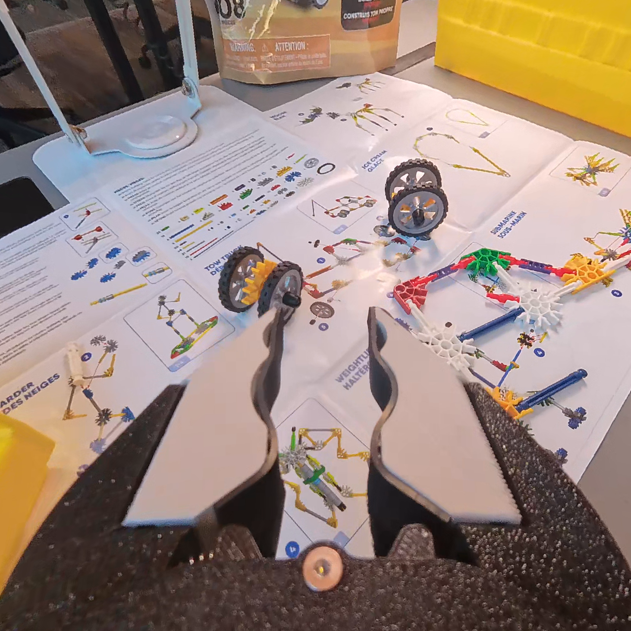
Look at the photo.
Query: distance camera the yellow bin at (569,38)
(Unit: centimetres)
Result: 35.4 centimetres or so.
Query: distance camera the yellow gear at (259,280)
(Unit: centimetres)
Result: 22.6 centimetres or so.
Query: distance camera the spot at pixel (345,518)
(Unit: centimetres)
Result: 16.8 centimetres or so.
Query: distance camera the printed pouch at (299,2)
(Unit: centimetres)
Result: 42.4 centimetres or so.
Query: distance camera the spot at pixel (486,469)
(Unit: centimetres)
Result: 6.7 centimetres or so.
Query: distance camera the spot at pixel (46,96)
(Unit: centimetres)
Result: 34.0 centimetres or so.
